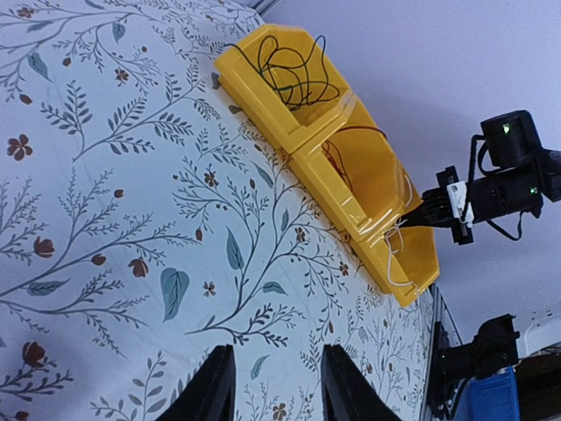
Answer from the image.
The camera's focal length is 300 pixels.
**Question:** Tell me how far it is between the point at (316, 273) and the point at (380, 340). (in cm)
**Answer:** About 13.4 centimeters.

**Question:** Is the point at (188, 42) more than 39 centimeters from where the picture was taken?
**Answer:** No

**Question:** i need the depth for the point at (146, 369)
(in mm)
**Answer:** Close to 131 millimeters.

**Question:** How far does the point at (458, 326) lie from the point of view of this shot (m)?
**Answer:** Roughly 0.623 meters from the viewpoint.

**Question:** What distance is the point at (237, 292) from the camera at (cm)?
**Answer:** It's roughly 20.2 centimeters from the lens.

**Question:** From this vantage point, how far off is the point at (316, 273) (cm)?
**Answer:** I'd estimate 28.2 centimeters.

